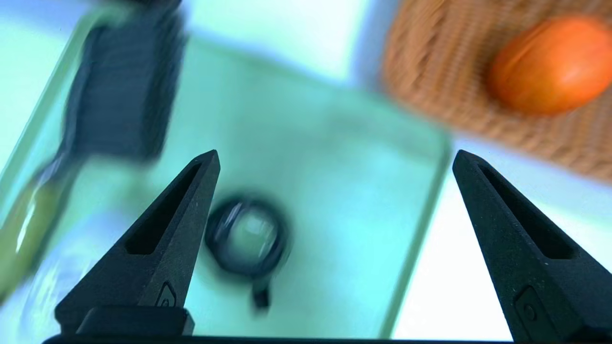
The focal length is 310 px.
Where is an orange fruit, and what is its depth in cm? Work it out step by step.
Position in the image: (550, 64)
Edges: (546, 21), (551, 115)
Span in the image = √((551 - 546)² + (115 - 21)²) = 94 px
Real span ≈ 6.8 cm
Depth = focal length · real span / span in the image = 310 · 6.8 / 94 = 22.4 cm
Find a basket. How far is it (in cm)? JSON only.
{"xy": [431, 85], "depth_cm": 28.8}
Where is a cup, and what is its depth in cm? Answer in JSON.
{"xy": [246, 237], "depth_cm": 28.3}
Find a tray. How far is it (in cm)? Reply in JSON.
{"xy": [335, 120], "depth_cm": 29.5}
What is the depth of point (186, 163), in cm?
29.4
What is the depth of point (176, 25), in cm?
29.0
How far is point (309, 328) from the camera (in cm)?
27.2
